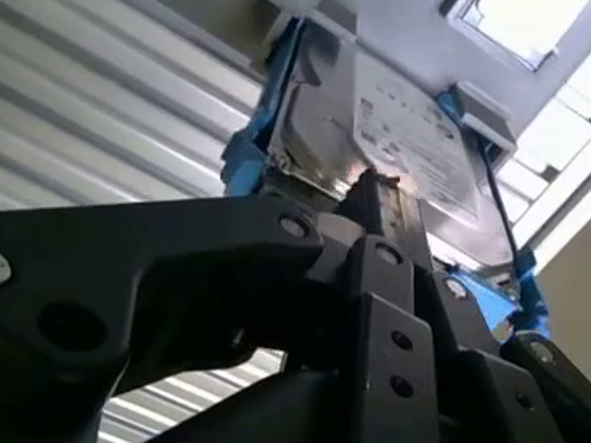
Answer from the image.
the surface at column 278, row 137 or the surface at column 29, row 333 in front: the surface at column 29, row 333
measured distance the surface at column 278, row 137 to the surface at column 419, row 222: 6.2 cm
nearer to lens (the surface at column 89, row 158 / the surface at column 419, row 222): the surface at column 419, row 222
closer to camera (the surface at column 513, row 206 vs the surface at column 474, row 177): the surface at column 474, row 177
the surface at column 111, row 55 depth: 34.2 cm
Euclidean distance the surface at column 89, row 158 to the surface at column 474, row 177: 22.2 cm
